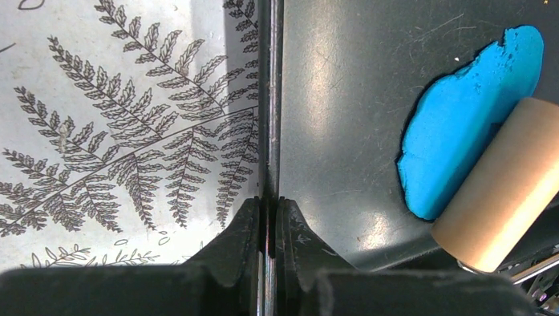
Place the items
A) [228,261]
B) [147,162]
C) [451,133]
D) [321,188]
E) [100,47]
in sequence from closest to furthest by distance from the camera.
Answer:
1. [228,261]
2. [100,47]
3. [147,162]
4. [321,188]
5. [451,133]

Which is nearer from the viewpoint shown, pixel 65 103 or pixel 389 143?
pixel 65 103

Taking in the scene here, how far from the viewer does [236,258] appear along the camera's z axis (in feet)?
0.266

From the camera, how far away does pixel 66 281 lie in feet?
0.106

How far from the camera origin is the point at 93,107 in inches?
4.41

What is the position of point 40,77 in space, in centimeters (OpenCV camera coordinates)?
(-7.2, -2.4, 10.2)

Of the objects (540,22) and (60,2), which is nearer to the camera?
(60,2)

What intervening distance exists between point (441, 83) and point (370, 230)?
0.088 meters

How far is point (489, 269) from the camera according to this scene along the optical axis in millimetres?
196

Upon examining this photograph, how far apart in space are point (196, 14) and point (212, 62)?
0.054 ft

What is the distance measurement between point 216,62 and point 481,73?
14.2 cm

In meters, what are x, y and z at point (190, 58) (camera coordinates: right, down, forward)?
(-0.030, -0.034, 0.118)

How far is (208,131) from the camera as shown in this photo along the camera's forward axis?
132mm

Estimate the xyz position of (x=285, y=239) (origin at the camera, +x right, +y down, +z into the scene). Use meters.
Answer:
(0.002, 0.023, 0.095)

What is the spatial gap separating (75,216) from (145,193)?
25 mm

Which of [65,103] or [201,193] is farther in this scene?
[201,193]

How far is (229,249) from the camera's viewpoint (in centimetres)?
8.7

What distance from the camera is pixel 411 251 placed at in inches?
8.82

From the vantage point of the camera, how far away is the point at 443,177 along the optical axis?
0.671 feet

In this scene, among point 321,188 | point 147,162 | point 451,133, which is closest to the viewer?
point 147,162

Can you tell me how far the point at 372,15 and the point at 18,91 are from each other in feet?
0.420

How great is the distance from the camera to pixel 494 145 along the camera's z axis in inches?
7.81

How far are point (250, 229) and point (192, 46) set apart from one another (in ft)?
0.210
